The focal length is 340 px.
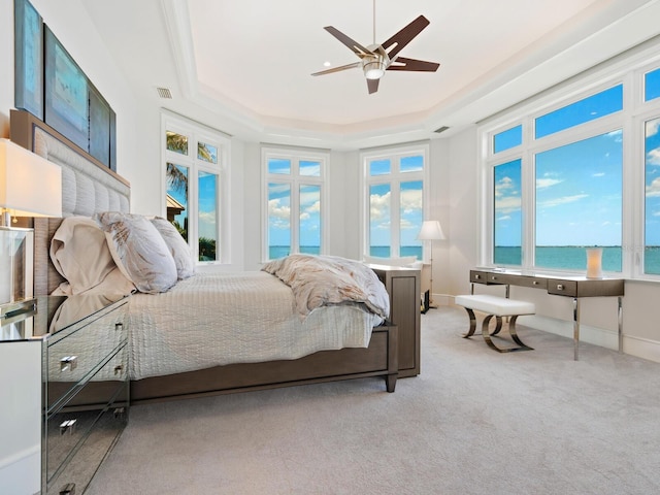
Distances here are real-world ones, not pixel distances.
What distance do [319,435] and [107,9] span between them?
3345mm

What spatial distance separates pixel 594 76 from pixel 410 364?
3.43 metres

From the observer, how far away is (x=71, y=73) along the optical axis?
7.57ft

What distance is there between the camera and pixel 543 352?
3.16m

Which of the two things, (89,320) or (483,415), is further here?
(483,415)

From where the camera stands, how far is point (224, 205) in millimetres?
5648

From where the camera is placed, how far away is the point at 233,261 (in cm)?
572

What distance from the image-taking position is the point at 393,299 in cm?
240

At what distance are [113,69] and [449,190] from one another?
16.0ft

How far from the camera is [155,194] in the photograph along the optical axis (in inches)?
171

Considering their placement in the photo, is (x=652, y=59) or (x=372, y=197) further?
(x=372, y=197)

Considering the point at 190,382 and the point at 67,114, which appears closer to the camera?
the point at 190,382

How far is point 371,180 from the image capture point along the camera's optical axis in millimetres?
6449

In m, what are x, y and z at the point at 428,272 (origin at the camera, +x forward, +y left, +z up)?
(5.40, -1.56, -0.40)

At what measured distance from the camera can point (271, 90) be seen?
15.7ft

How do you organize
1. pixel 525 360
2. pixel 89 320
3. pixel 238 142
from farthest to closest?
pixel 238 142 > pixel 525 360 > pixel 89 320

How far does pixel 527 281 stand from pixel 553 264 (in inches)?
38.0

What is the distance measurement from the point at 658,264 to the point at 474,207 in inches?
95.8

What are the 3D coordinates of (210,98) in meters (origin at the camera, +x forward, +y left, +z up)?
(4.51, 1.58, 1.97)

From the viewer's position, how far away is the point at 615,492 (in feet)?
4.30

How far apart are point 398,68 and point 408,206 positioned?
3.24 m

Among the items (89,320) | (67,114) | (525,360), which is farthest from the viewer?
(525,360)

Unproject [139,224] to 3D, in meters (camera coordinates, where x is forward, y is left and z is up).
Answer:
(2.01, 1.12, 0.14)
